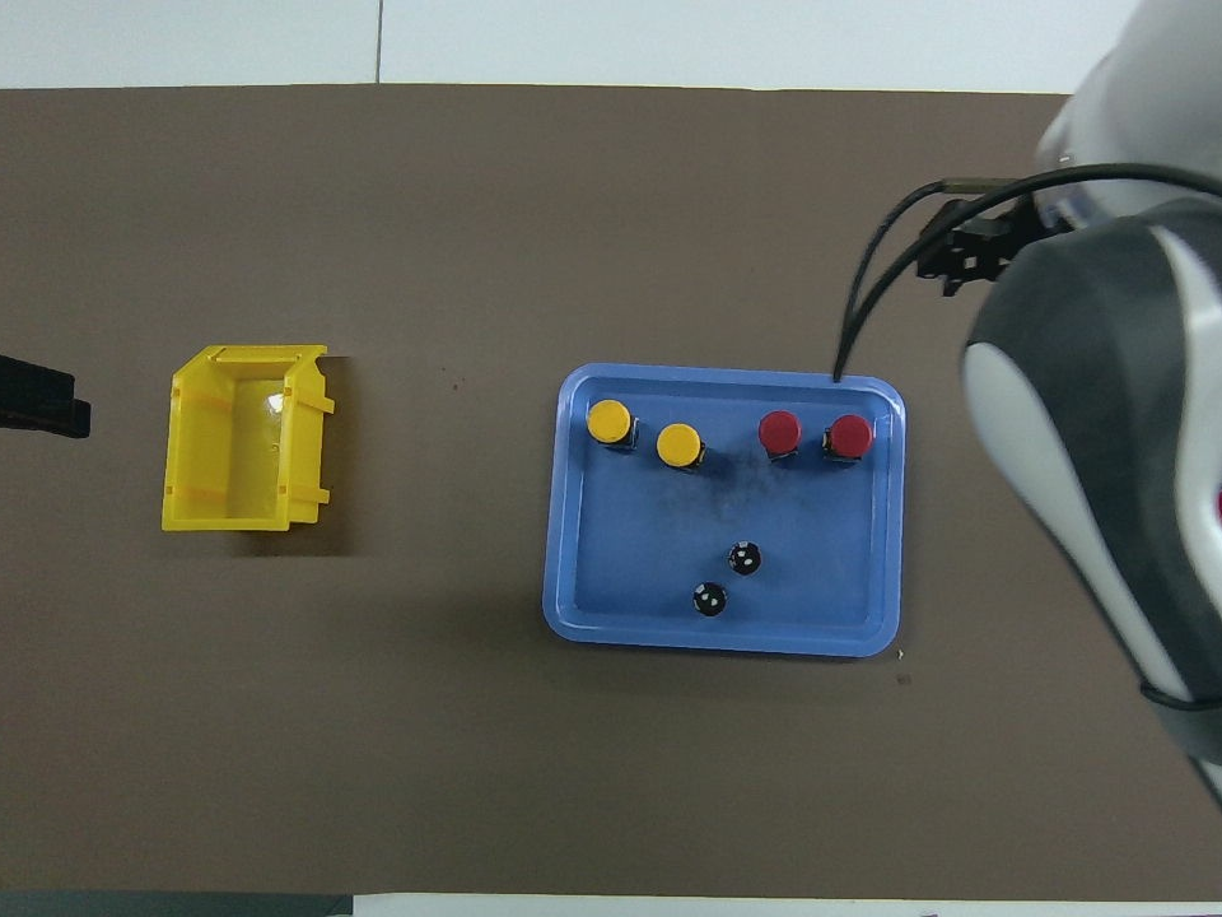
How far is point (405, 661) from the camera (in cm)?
83.6
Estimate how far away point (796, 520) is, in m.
0.847
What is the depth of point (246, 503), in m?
0.848
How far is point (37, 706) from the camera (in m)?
0.828
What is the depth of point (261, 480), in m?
0.846
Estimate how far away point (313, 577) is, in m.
0.841
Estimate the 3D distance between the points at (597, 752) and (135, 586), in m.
0.476
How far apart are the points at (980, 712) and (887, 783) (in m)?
0.112
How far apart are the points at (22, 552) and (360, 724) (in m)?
0.378
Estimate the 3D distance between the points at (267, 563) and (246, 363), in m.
0.193
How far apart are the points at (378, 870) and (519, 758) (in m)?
0.164
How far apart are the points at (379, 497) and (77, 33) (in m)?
0.604
